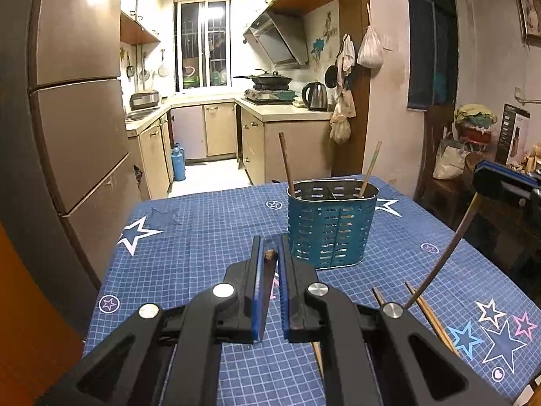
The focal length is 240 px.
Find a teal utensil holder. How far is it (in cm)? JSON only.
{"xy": [332, 225], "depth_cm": 36.4}
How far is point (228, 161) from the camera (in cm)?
300.7
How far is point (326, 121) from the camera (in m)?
1.588
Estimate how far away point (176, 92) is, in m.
2.936
